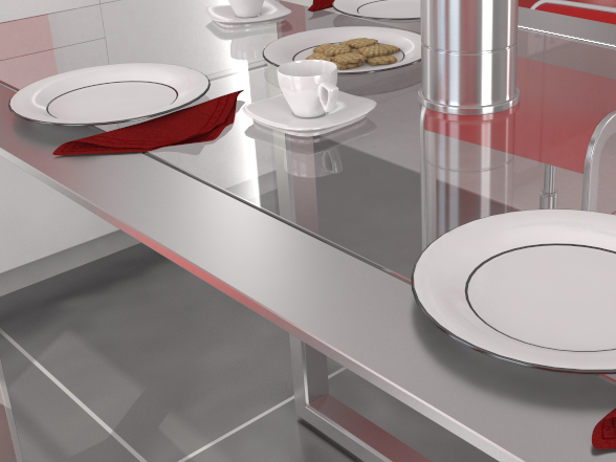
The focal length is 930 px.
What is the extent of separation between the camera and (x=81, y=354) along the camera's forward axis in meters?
2.44

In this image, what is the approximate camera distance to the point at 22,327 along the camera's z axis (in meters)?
2.58

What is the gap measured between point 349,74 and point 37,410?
1.45 meters

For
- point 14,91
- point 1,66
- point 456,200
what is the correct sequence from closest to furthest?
1. point 456,200
2. point 14,91
3. point 1,66

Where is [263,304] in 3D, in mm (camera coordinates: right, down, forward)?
(-30, 50, 648)

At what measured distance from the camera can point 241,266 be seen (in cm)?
70

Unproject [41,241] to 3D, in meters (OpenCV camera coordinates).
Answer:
(-0.74, 0.03, 2.70)

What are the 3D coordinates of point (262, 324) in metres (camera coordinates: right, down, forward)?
(-0.12, 0.24, 2.50)

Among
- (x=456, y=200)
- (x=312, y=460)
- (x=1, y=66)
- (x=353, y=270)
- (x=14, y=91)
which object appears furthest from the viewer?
(x=312, y=460)

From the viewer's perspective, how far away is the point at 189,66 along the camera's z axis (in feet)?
3.86

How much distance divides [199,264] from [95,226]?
7.09 feet

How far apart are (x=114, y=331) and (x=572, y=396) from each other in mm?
2105

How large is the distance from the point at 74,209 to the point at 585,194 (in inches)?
85.1

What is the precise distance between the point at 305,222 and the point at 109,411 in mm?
1587

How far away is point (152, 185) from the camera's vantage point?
0.84 meters

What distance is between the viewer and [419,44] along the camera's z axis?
117 cm

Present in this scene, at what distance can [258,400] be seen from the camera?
2.21 metres

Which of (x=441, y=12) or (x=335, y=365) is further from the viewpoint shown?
(x=335, y=365)

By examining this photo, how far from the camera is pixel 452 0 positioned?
3.00 ft

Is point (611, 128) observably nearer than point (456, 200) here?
No

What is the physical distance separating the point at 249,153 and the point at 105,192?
142 mm

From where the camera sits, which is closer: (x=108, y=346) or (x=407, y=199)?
(x=407, y=199)

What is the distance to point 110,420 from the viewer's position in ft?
7.18
